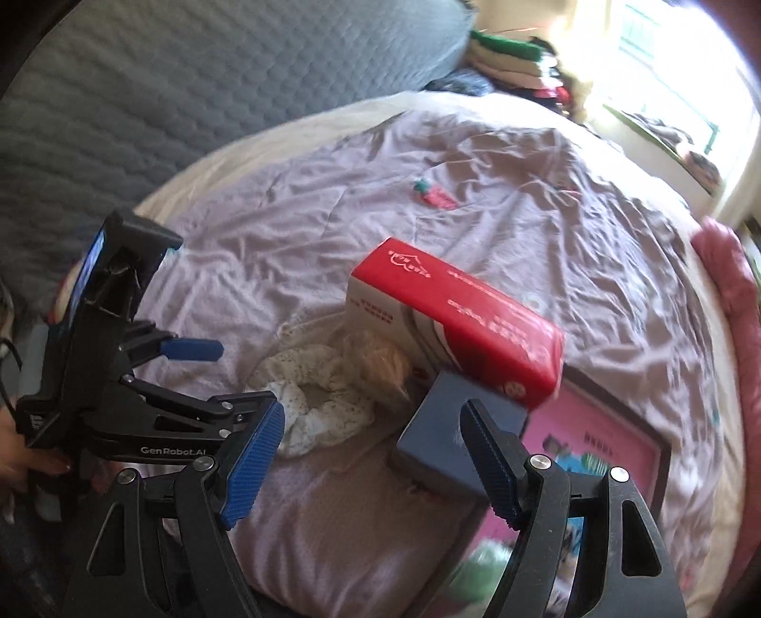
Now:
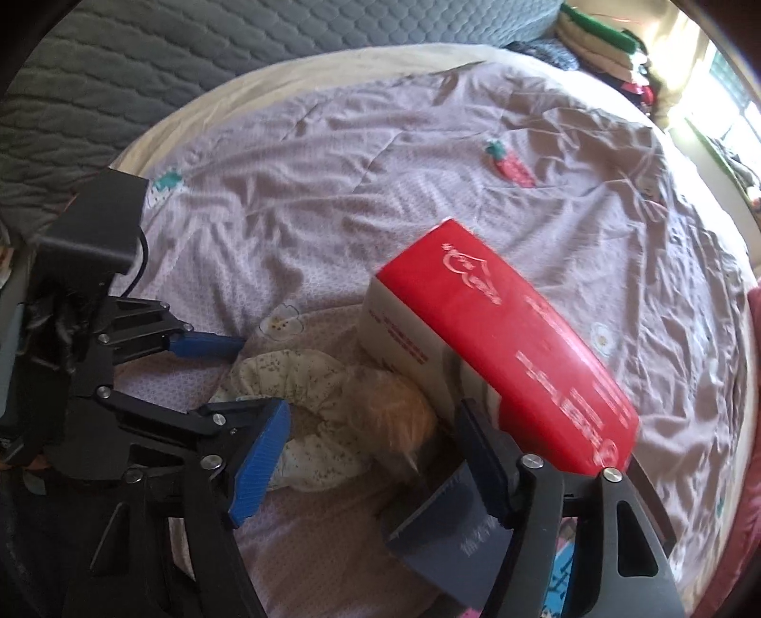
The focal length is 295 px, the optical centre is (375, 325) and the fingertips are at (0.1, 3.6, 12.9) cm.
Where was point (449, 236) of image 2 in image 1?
[391, 247]
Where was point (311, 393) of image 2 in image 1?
[321, 372]
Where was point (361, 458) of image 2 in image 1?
[366, 411]
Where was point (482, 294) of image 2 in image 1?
[417, 273]
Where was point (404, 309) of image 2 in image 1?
[372, 290]
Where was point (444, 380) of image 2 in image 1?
[407, 328]
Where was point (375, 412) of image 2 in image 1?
[367, 359]
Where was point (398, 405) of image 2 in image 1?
[382, 350]
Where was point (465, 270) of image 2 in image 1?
[404, 262]
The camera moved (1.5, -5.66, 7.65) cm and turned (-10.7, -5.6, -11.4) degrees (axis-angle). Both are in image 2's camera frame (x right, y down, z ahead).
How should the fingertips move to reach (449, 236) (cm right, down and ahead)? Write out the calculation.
Same point in image 1: (391, 247)
Lens distortion: small
Corrected for the turn = (391, 247) rotated by (10.7, 5.6, 11.4) degrees = (444, 191)
Shift in y = 191 - 236 = -45 px
Pixels from centre = 191 - 325 = -134 px
Depth = (focal length · move down - pixels from centre · move ahead) / shift = (295 · (-5.66) - (-134) · 7.65) / (-45) = (-1669.7 - (-1025.1)) / (-45) = -644.6 / (-45) = 14.3 cm
Right of the camera ≈ 3.8 cm
Down from the camera ≈ -4.5 cm
Offset = (right, down, depth) - fingertips = (3.8, -4.5, 14.3) - (0.1, 3.6, 12.9) = (3.7, -8.1, 1.4) cm
Between the fingers? no
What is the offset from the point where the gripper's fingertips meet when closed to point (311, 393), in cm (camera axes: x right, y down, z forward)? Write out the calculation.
Same point in image 1: (321, 372)
Lens distortion: small
Corrected for the turn = (321, 372) rotated by (10.7, 5.6, 11.4) degrees = (348, 308)
Shift in y = 308 - 393 = -85 px
Pixels from centre = 308 - 325 = -17 px
Depth = (focal length · move down - pixels from centre · move ahead) / shift = (295 · (-5.66) - (-17) · 7.65) / (-85) = (-1669.7 - (-130.05)) / (-85) = -1539.65 / (-85) = 18.1 cm
Right of the camera = (x - centre x) · depth / focal length = (311 - 375) · 18.1 / 295 = -3.9 cm
Down from the camera = (y - centre y) · depth / focal length = (393 - 325) · 18.1 / 295 = 4.2 cm
Offset = (right, down, depth) - fingertips = (-3.9, 4.2, 18.1) - (0.1, 3.6, 12.9) = (-4.0, 0.6, 5.2) cm
Between the fingers? no
